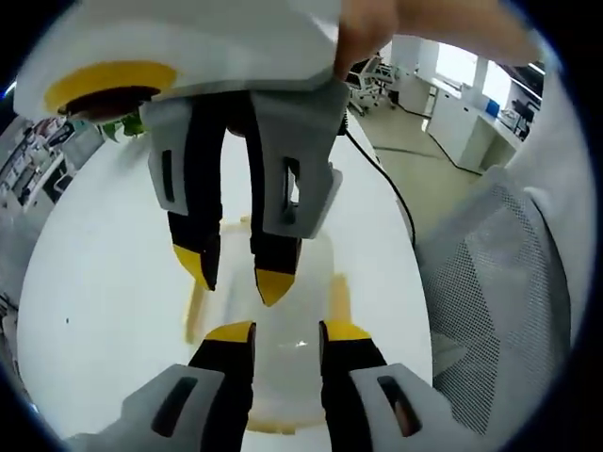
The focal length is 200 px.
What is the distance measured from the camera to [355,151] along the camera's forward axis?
380 mm

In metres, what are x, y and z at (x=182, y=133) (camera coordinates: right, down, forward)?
(-0.046, -0.039, 0.064)

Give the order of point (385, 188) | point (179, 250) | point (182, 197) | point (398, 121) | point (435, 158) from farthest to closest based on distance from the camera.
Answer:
point (398, 121) > point (435, 158) > point (385, 188) > point (179, 250) > point (182, 197)

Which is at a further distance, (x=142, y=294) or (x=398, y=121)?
(x=398, y=121)

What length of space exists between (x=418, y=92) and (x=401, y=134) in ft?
5.052

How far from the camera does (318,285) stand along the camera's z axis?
0.220 metres

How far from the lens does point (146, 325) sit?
0.600ft

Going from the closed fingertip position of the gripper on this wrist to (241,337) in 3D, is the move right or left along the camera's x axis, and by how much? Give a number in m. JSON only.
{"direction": "left", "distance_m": 0.023}

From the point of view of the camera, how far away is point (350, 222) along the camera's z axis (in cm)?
27.2

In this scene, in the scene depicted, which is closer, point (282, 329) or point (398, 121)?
point (282, 329)

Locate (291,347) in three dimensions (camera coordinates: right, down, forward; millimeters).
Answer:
(-6, 123, 180)

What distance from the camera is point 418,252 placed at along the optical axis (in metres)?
0.247

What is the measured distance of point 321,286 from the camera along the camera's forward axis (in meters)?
0.220

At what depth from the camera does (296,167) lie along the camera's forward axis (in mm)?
72

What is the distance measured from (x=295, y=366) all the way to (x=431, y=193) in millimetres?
1956

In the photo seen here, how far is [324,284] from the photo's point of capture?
221mm

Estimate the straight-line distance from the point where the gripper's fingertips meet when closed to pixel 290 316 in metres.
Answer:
0.088

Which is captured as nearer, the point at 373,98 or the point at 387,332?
the point at 387,332

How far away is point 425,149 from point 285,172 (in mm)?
2770

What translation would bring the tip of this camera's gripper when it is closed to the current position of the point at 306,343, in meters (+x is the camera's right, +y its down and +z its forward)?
(0.012, 0.068, 0.058)

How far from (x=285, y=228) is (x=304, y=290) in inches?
5.87

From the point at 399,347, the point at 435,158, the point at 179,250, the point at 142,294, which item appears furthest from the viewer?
the point at 435,158

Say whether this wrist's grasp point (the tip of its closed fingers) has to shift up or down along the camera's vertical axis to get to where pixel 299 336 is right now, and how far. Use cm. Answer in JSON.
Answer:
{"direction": "down", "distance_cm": 6.2}

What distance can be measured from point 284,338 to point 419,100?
4257mm

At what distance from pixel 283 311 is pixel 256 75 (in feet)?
0.683

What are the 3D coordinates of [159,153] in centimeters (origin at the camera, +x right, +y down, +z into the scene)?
(-6.2, -3.4, 7.0)

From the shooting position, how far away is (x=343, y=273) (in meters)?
0.228
